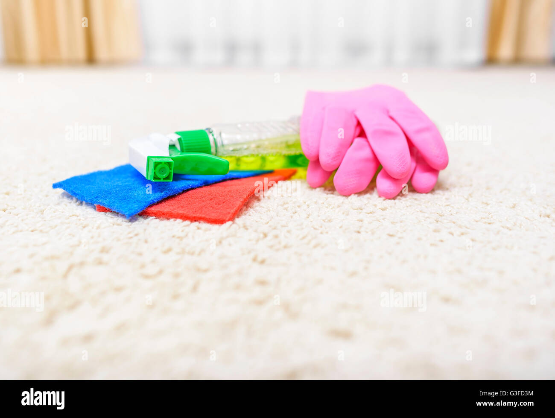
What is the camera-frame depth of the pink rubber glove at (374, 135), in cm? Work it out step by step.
Edges: (300, 143), (445, 143)
Physical span across the line of sight ≈ 20.0 cm
Span in pixels = 445 - 300 = 145 px
Focal length ≈ 440 px
Depth = focal length * physical span / span in pixels = 440 * 20.0 / 145 = 60.7 cm
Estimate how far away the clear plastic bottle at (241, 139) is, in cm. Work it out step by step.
Edges: (180, 150), (299, 138)
Physical span across the line of sight ≈ 18.8 cm
Span in pixels = sqrt((299 - 180)^2 + (150 - 138)^2) = 120 px
Depth = focal length * physical span / span in pixels = 440 * 18.8 / 120 = 68.9 cm
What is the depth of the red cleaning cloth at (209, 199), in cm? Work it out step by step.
Edges: (140, 212), (294, 173)
Physical span across the line of sight ≈ 19.1 cm
Span in pixels = sqrt((294 - 140)^2 + (212 - 173)^2) = 159 px
Depth = focal length * physical span / span in pixels = 440 * 19.1 / 159 = 52.9 cm
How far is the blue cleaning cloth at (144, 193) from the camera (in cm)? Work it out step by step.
Edges: (52, 186), (267, 171)
Physical span across the line of sight ≈ 27.9 cm
Span in pixels = sqrt((267 - 52)^2 + (186 - 171)^2) = 216 px
Depth = focal length * physical span / span in pixels = 440 * 27.9 / 216 = 56.8 cm
